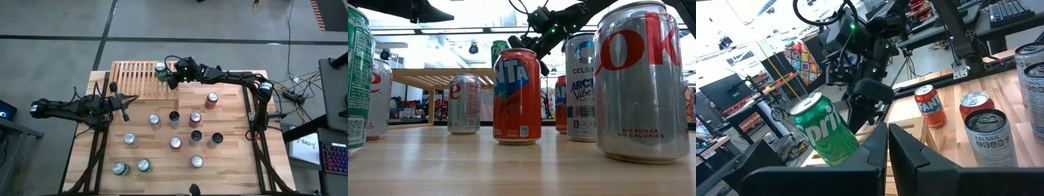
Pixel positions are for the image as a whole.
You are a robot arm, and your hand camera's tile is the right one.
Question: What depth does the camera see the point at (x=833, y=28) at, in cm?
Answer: Roughly 34.3 cm.

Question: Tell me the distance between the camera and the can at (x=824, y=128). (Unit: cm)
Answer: Roughly 14.6 cm.

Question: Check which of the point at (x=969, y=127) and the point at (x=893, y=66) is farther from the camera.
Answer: The point at (x=893, y=66).

